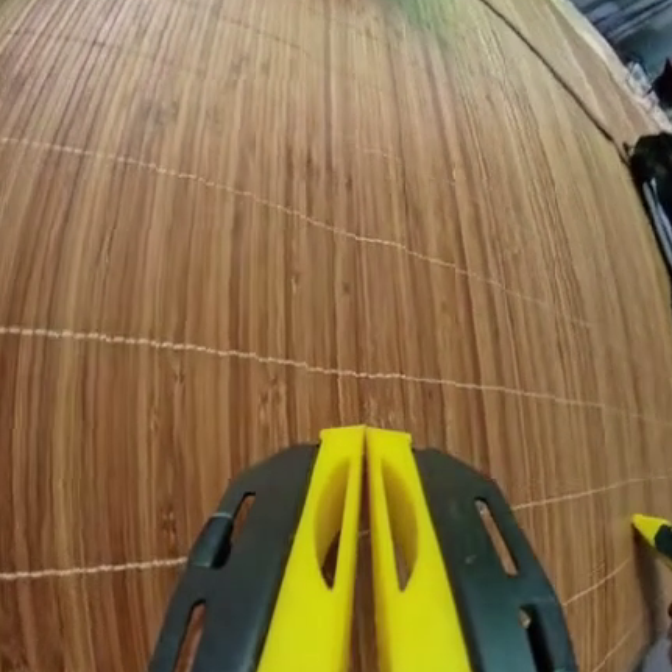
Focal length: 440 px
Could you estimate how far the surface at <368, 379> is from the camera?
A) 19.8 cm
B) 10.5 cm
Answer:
A
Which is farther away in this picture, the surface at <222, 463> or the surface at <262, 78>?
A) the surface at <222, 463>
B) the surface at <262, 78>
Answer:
B
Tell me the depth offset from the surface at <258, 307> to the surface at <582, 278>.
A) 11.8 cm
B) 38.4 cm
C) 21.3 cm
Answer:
C
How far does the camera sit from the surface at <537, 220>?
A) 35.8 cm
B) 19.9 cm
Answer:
A
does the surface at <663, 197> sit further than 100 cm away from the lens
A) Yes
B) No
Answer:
B
